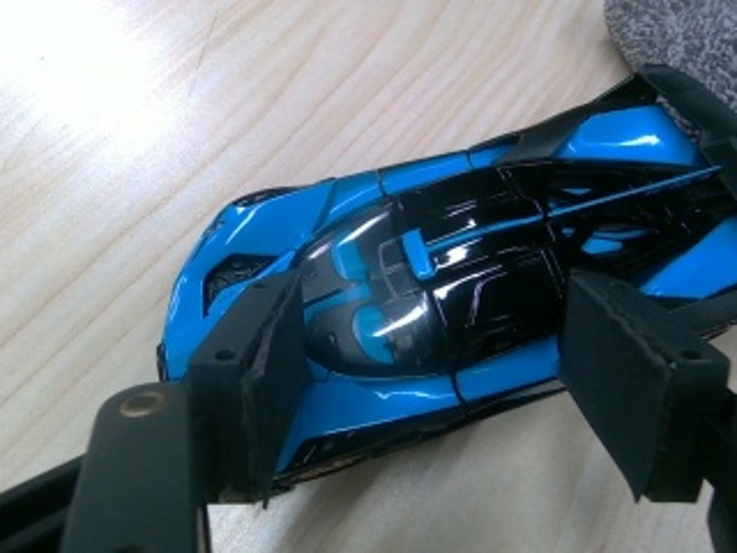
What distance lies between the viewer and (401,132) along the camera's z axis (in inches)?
6.44

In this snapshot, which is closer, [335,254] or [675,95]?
[335,254]

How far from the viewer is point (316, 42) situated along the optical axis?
184 mm

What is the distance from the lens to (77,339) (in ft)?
0.449

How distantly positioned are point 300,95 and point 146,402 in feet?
0.433

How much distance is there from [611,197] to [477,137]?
59 millimetres

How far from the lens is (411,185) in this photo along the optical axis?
10.5cm

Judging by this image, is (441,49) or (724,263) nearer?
(724,263)

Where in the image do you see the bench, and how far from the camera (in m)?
(38, 173), 0.162 m

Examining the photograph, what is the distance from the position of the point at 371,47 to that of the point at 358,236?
0.112m

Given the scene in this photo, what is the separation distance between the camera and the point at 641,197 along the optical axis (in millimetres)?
113

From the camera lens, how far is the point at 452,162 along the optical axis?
11.1cm

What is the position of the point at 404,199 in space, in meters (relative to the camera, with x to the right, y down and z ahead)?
(0.007, -0.016, 0.101)

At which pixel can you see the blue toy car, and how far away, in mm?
(475,286), 89 mm

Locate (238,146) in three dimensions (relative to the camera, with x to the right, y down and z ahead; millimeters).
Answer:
(-42, -42, 164)

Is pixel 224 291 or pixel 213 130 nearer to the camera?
pixel 224 291

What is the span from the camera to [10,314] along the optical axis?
141mm

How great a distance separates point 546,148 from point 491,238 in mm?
31

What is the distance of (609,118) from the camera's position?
0.124 m
